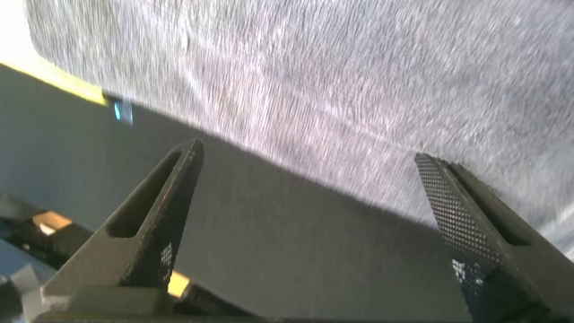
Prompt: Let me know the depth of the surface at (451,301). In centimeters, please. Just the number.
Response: 18.8

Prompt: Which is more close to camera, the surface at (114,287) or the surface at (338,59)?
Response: surface at (114,287)

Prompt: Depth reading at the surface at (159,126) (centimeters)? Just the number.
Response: 22.9

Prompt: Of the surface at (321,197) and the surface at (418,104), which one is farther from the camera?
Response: surface at (321,197)

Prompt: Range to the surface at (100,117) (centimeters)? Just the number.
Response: 25.4

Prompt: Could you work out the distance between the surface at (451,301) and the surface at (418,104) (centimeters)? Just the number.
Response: 13.7

